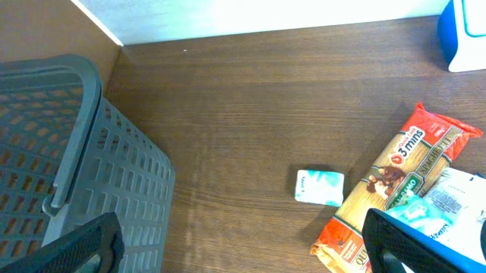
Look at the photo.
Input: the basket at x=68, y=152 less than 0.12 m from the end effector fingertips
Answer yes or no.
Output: No.
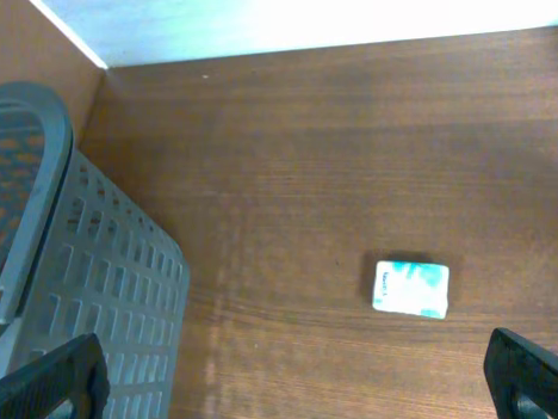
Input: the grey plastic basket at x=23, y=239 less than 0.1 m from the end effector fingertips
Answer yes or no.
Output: No.
